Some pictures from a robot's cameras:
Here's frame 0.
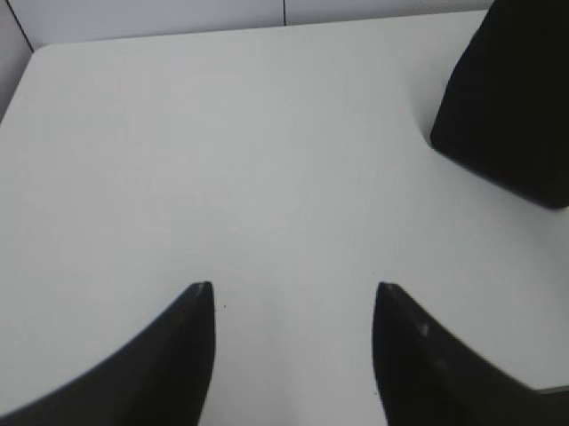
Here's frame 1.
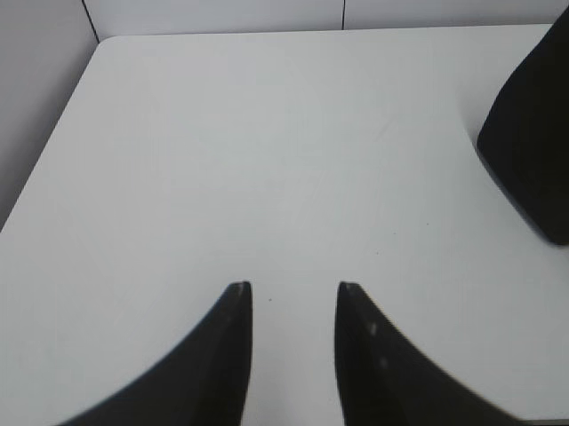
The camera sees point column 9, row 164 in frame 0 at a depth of 52.5 centimetres.
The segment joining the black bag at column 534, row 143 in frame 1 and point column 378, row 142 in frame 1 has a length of 16.4 centimetres.
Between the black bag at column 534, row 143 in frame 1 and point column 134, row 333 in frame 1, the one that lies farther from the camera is the black bag at column 534, row 143 in frame 1.
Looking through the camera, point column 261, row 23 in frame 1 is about 73.3 centimetres away.
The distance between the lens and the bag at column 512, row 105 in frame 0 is 42.2 centimetres.
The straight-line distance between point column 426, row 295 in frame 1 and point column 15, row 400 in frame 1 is 35.1 centimetres.
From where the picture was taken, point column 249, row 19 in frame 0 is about 72.8 centimetres away.
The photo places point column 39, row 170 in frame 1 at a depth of 52.3 centimetres.
